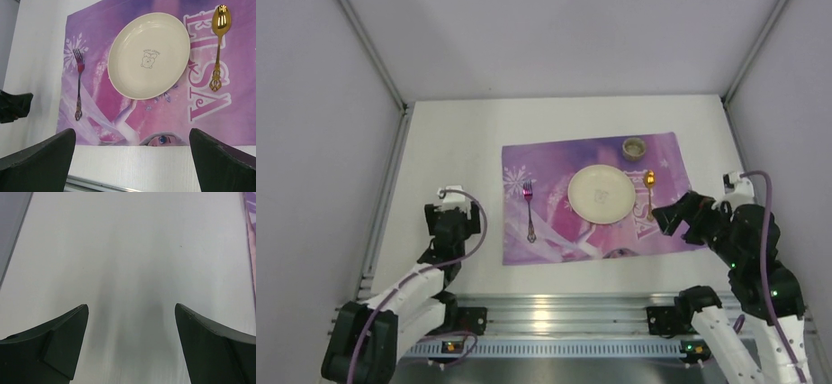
From where the camera stands, is the spot at [59, 156] or the plate at [149, 55] closer?
Options: the spot at [59, 156] | the plate at [149, 55]
-> the spot at [59, 156]
Between the spot at [27, 165] and the spot at [239, 76], what's closest to the camera?
Options: the spot at [27, 165] | the spot at [239, 76]
-> the spot at [27, 165]
So how far away from us is the spot at [176, 177] in this picture?
Options: 47.7 in | 13.8 in | 25.7 in | 7.4 in
-> 13.8 in
Compare the depth of the spot at [102, 122] and the spot at [180, 23]; which is closer to the camera?
Options: the spot at [102, 122] | the spot at [180, 23]
-> the spot at [180, 23]
Estimate how far from the lens the spot at [112, 114] is.
Options: 18.1 in | 11.1 in
-> 18.1 in
